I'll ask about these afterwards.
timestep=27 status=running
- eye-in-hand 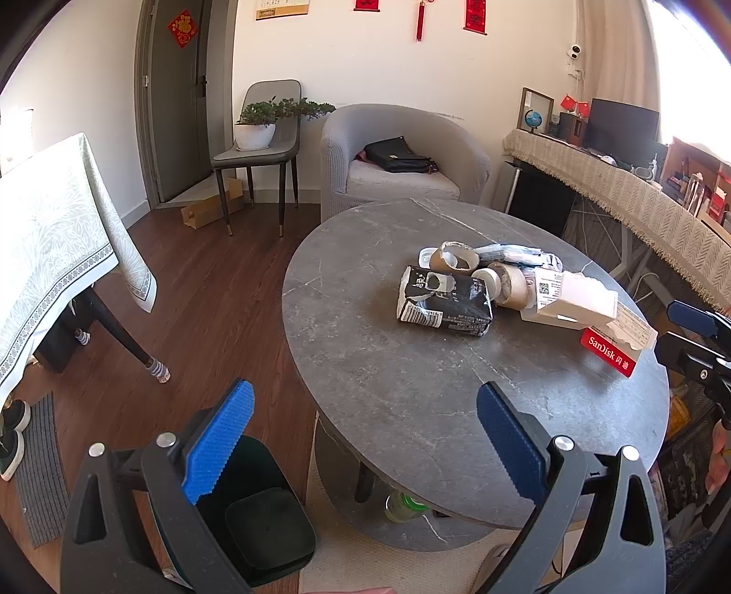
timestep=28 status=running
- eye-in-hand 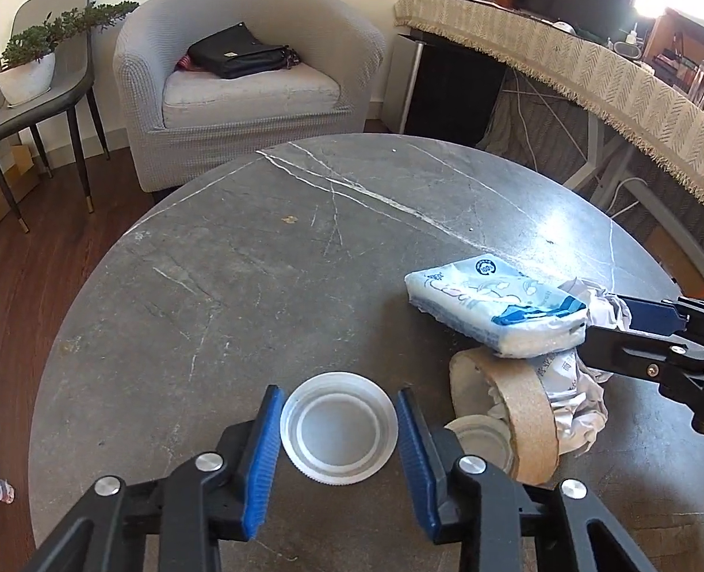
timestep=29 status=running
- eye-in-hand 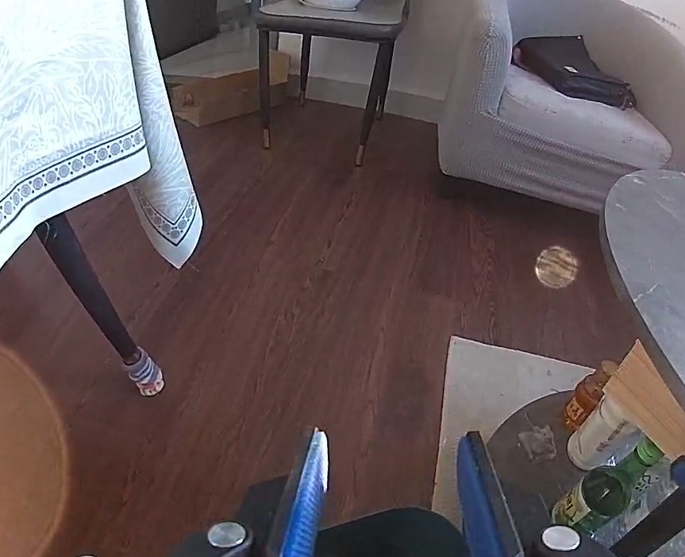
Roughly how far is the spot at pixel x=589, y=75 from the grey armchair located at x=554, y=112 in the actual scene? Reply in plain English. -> 25.5 cm
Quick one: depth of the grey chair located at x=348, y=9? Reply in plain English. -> 131.1 cm, roughly.
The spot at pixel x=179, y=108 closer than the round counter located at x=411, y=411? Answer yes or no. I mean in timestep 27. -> no
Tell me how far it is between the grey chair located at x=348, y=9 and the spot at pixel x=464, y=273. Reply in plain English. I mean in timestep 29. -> About 87.2 cm apart.
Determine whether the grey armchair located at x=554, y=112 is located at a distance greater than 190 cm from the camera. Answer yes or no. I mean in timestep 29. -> no
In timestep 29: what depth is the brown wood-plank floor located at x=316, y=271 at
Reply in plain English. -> 105.5 cm or so.
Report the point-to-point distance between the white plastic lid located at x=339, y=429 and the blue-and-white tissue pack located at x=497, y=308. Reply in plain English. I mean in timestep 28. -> They're about 7.2 cm apart.
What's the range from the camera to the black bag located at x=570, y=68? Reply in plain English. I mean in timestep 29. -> Estimated at 116.6 cm.
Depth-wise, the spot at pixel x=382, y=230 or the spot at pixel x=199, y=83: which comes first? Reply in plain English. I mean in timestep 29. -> The spot at pixel x=382, y=230 sits closer.
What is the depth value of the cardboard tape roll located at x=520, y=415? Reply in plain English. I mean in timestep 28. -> Roughly 10.3 cm from the viewpoint.
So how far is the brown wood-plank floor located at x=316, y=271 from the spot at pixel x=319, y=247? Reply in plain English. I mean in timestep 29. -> About 8.6 cm apart.
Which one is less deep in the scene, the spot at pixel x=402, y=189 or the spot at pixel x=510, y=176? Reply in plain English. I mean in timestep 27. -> That would be the spot at pixel x=402, y=189.
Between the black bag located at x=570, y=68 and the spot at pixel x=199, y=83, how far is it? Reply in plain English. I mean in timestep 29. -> About 126.8 cm.
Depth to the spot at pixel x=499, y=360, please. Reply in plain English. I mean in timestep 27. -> I'd say 19.6 cm.
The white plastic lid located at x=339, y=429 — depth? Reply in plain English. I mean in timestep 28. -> Roughly 11.4 cm.
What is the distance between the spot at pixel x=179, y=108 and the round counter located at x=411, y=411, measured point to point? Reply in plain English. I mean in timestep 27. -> roughly 276.4 cm
